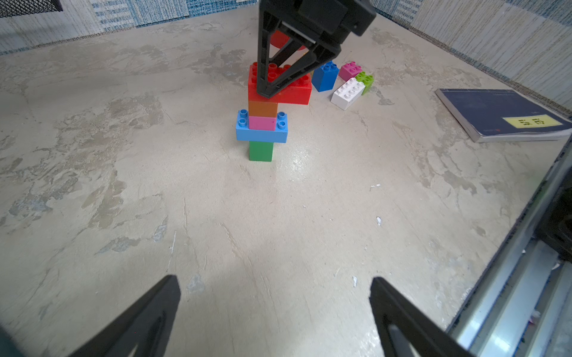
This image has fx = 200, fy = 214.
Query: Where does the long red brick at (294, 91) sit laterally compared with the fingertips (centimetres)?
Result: Right by 1.7 centimetres
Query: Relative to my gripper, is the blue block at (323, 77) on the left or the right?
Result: Right
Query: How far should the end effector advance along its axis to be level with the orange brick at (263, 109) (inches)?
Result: 6.4 inches
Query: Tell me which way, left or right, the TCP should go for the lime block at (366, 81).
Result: Right
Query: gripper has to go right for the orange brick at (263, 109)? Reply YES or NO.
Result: NO
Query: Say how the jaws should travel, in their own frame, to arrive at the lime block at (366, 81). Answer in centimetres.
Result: Right by 16.8 centimetres; up by 6.2 centimetres; forward by 34.5 centimetres
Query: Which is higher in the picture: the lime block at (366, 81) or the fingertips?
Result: The lime block at (366, 81)
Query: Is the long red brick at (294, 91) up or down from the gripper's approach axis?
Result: Up
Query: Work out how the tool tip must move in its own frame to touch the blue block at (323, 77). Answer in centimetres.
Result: Right by 8.3 centimetres; up by 6.9 centimetres; forward by 33.2 centimetres
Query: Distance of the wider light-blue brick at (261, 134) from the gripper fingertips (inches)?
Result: 7.0 inches
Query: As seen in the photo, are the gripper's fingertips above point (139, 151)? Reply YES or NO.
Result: NO
